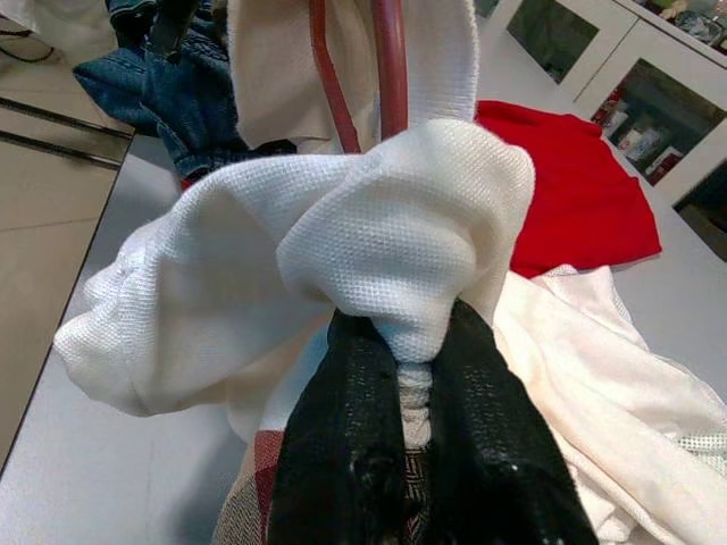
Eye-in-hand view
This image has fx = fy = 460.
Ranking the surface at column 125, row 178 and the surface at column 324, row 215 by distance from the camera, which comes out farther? the surface at column 125, row 178
